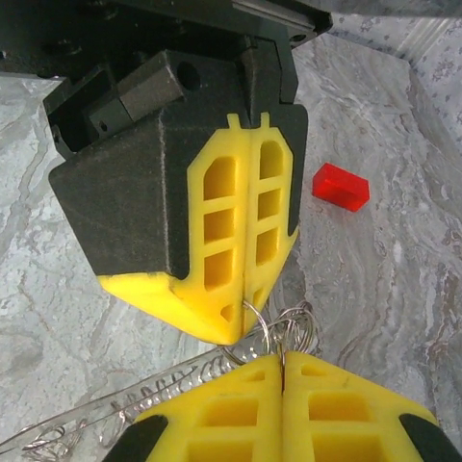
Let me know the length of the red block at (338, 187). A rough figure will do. Estimated 0.07 meters.
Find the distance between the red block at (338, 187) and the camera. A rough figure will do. I'd estimate 0.42 meters.
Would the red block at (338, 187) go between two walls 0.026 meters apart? no
